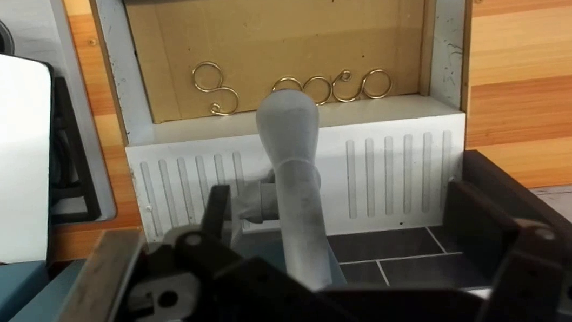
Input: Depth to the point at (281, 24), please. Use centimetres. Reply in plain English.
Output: I'd estimate 45.3 cm.
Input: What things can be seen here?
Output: Drawer, brass-coloured hooks, grey handle, wooden surface, dark gripper parts
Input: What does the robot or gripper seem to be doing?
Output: It seems to be opening or closing a drawer.
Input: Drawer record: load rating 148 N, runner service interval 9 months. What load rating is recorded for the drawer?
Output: 148 N
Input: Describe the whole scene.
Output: A white drawer with a grooved front stands open, with curly brass-coloured metal hooks lying inside on its tan base. A pale grey handle-like part sticks up in front of it, and dark gripper parts fill the bottom of the view. Wood-look surfaces are on both sides, with dark tiles below.
